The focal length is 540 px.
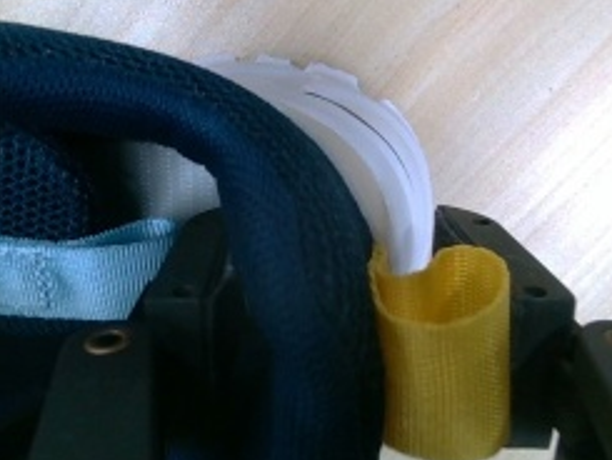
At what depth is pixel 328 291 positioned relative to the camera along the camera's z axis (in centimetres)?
6.2

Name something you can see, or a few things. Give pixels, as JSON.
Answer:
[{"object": "navy mesh collar", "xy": [306, 278]}]

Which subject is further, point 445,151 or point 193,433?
point 445,151

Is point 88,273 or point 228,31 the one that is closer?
point 88,273

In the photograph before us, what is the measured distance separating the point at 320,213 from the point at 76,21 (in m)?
0.111

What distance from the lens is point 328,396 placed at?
6.4 cm

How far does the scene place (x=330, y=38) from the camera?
0.150 m

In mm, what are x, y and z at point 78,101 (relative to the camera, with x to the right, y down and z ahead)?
(-27, -15, 63)

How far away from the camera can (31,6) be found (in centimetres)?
13.7

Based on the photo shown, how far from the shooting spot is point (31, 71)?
0.198 feet

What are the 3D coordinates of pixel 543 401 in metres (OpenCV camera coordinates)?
(0.033, 0.024, 0.077)

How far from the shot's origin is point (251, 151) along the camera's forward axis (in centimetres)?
6.3

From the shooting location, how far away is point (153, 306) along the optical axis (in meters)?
0.073

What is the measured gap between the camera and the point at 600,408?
2.48 inches

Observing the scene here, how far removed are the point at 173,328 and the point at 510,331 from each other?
0.046 m

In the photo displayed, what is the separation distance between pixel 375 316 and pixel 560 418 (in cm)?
3.1

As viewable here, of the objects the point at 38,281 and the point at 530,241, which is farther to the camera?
the point at 530,241

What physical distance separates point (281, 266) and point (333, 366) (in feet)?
0.043
